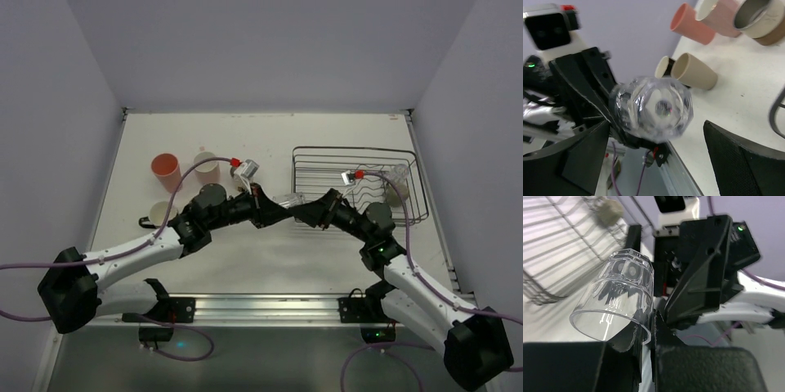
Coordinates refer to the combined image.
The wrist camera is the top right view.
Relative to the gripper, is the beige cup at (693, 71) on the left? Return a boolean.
False

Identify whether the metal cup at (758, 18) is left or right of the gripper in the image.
right

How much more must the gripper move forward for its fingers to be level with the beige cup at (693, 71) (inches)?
8.5

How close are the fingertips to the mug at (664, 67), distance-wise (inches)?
14.1

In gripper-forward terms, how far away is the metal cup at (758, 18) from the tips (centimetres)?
19.2

